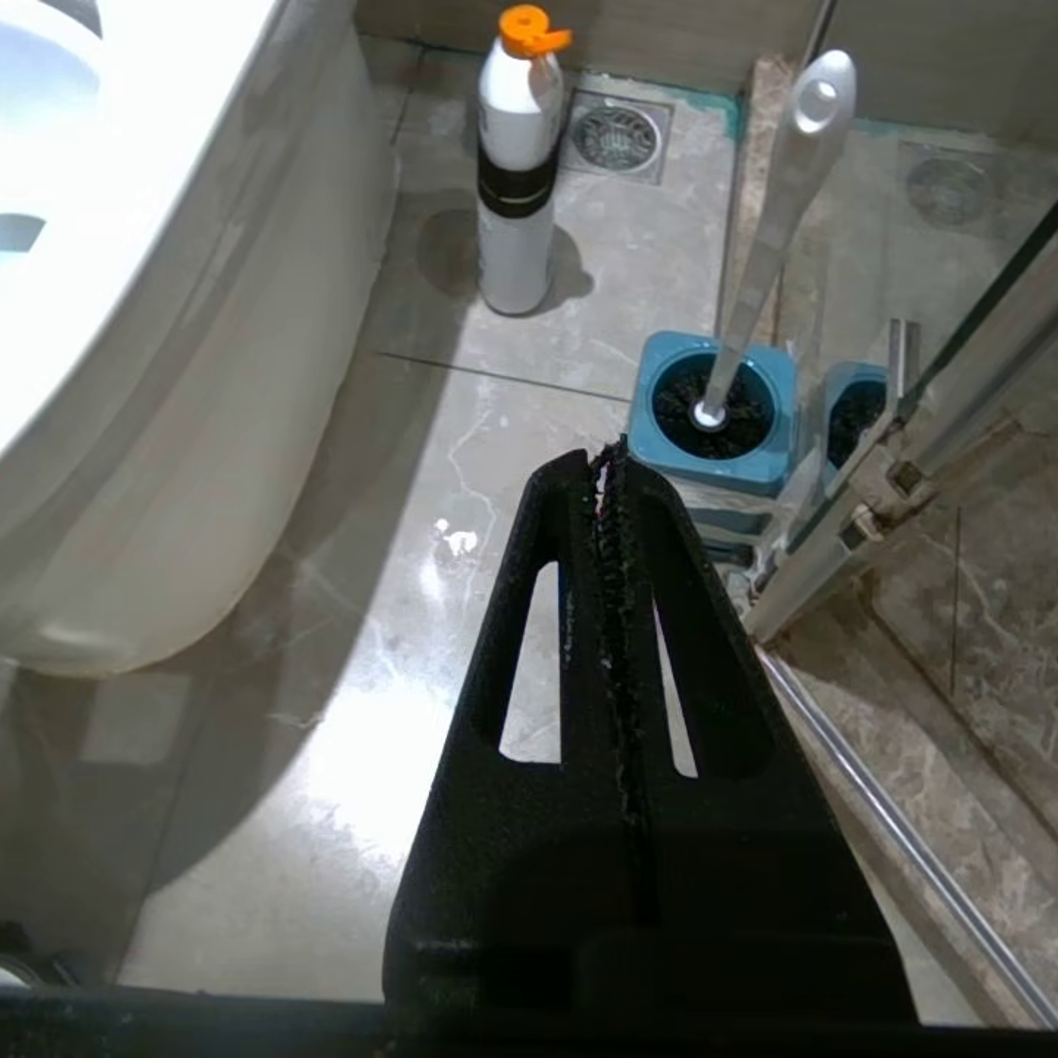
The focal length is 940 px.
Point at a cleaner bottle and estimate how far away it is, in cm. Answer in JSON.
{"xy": [520, 78], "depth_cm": 60.0}
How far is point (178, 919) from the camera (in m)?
0.648
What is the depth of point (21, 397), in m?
0.342
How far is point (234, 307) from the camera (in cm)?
54.0
